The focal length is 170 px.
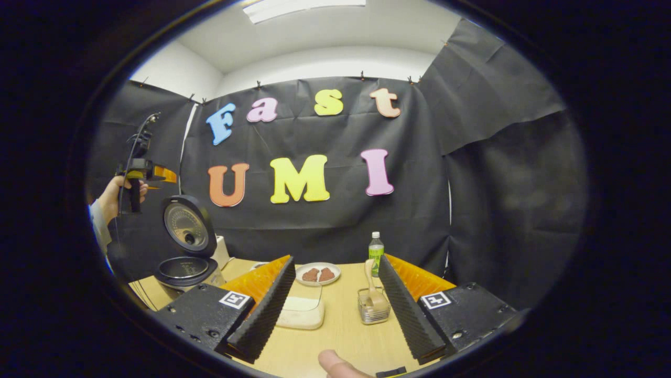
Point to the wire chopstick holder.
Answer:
(373,314)

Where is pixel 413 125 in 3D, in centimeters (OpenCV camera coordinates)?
(51.7, -49.7, 95.5)

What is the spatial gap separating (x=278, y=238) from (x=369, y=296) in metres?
0.71

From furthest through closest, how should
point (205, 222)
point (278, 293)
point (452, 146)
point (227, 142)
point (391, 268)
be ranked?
1. point (227, 142)
2. point (452, 146)
3. point (205, 222)
4. point (391, 268)
5. point (278, 293)

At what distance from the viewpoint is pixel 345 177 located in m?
0.97

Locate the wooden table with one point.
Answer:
(341, 338)

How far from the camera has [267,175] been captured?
3.144 ft

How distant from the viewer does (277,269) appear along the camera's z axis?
0.378 ft

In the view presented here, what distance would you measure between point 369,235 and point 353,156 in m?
0.53

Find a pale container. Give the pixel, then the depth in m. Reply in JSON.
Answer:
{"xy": [303, 314], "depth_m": 0.313}

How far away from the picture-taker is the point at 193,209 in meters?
0.38

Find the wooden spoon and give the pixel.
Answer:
[371,286]

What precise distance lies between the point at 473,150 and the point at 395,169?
0.49 meters

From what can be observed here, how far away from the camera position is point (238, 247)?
889 millimetres

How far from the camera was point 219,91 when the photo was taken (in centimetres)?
106.3

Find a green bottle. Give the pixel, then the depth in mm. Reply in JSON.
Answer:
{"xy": [375, 253], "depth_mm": 610}

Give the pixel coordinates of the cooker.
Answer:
(186, 265)

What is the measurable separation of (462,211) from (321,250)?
873 millimetres

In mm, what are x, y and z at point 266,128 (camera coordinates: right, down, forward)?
(-447, -465, 964)

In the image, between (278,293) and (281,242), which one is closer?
(278,293)

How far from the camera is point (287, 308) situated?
33.4cm

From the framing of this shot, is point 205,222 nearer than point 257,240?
Yes

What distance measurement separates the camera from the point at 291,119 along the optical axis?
0.97m
